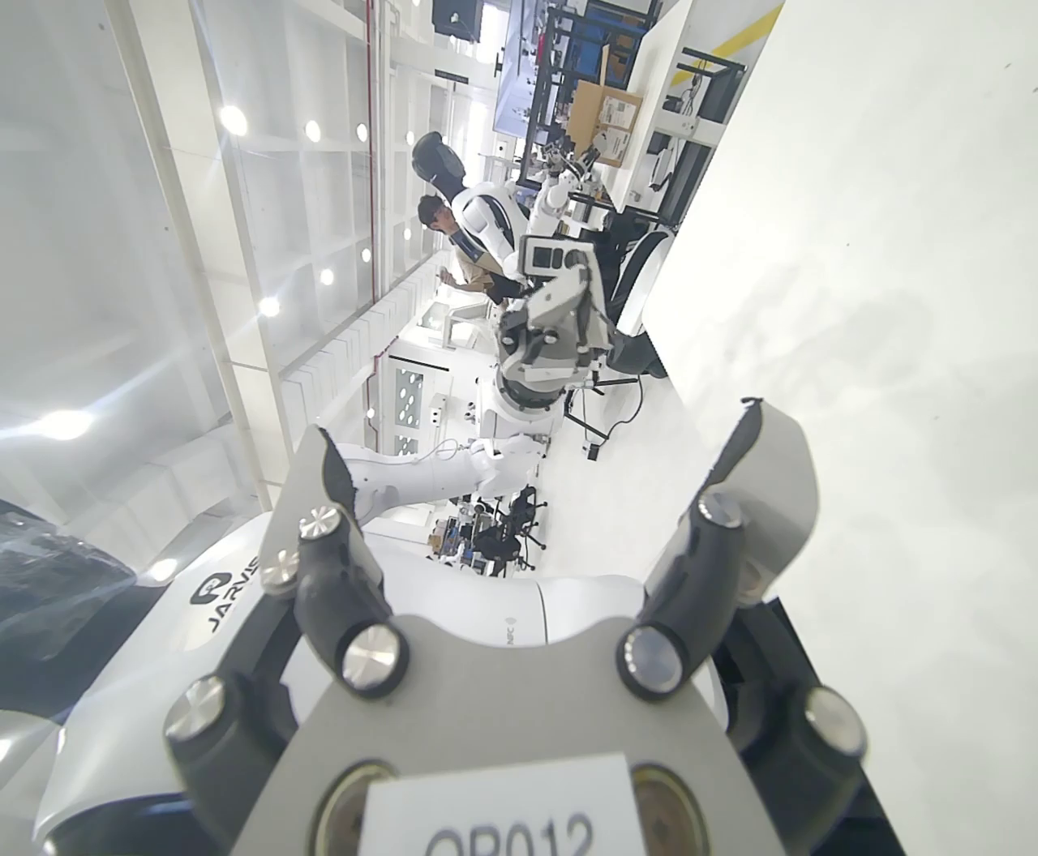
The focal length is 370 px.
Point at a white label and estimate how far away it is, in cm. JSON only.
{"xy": [574, 806], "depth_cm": 4.2}
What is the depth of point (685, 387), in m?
0.428
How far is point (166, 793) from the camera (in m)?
0.237
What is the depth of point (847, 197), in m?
0.266
